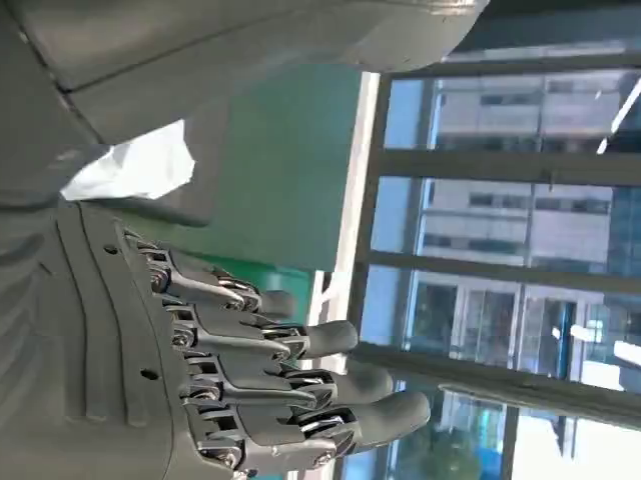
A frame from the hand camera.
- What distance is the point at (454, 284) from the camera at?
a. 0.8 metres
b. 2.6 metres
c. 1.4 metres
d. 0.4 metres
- b.
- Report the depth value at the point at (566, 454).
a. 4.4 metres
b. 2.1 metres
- b.
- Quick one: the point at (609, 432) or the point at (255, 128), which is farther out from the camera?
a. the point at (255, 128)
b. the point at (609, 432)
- b.
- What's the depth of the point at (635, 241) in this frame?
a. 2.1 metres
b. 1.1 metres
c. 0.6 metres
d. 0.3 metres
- a.
